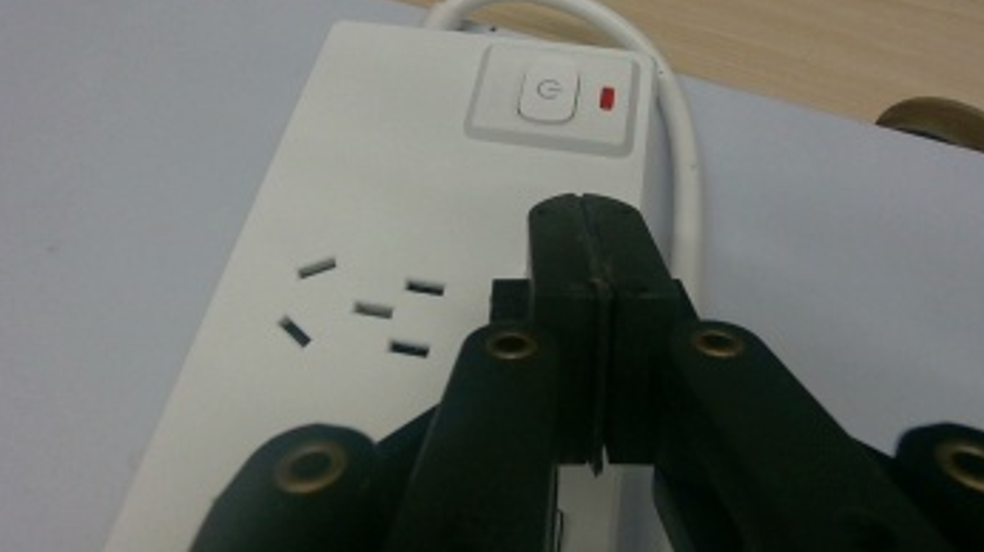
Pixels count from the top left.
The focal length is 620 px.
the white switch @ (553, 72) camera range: 5.8in
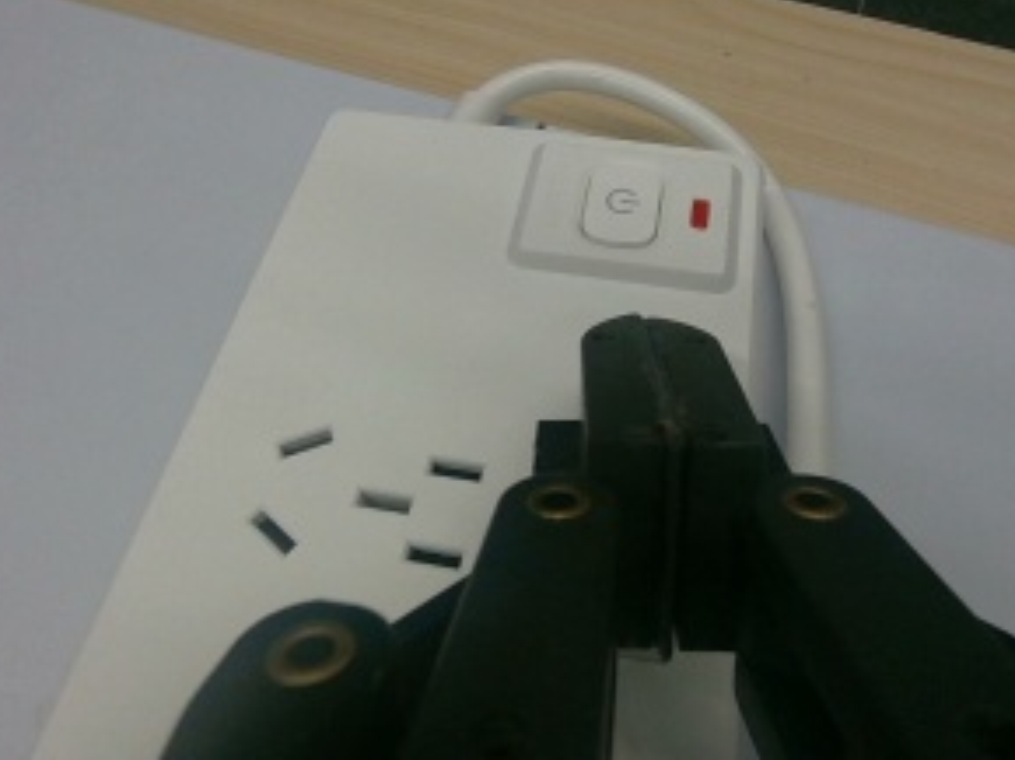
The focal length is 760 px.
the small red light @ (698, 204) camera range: 5.3in
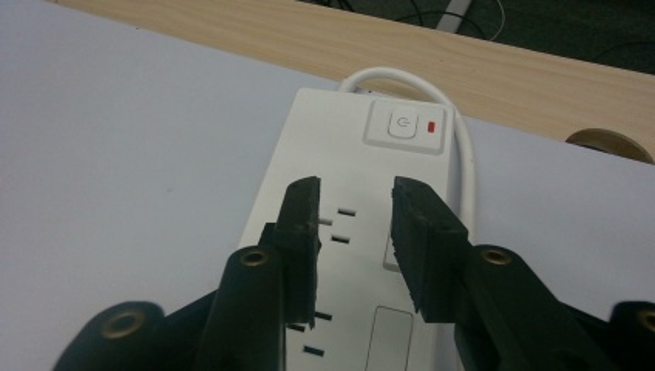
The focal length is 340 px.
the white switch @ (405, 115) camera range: 6.6in
